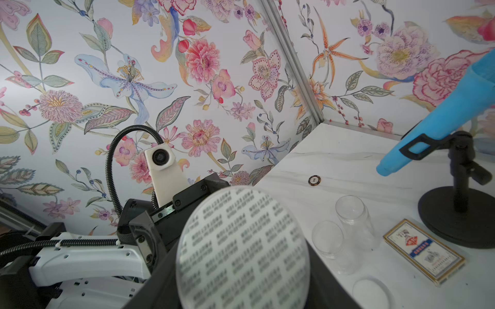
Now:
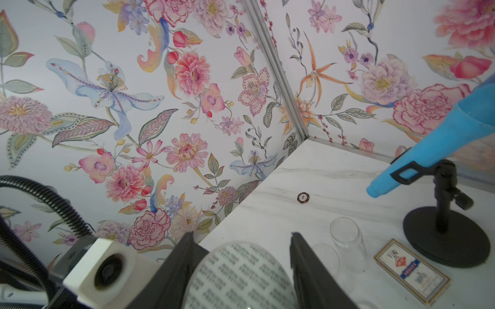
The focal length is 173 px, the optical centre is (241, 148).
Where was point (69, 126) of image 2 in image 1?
[97, 115]
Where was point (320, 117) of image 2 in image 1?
[335, 98]
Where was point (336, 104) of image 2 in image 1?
[351, 83]
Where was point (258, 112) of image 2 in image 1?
[270, 97]
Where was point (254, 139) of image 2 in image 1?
[265, 124]
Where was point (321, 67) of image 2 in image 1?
[334, 44]
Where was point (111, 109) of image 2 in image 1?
[130, 99]
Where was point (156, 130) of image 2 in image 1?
[171, 117]
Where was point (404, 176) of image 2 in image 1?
[414, 151]
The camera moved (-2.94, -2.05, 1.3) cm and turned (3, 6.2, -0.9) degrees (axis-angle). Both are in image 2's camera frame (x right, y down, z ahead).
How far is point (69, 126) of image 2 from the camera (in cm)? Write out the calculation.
Match in image 1: (97, 115)
Lens distortion: small
Corrected for the turn = (97, 115) rotated by (-3, -6.2, 0.9) degrees = (64, 119)
Disparity in y = 119 − 126 = -7 px, too small to triangulate
Depth by eye ≈ 48.7 cm
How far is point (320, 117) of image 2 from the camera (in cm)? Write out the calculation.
Match in image 1: (335, 98)
Lens distortion: small
Corrected for the turn = (335, 98) rotated by (-3, -6.2, 0.9) degrees = (312, 111)
Disparity in x = 312 − 320 = -8 px, too small to triangulate
Depth by eye ≈ 68.9 cm
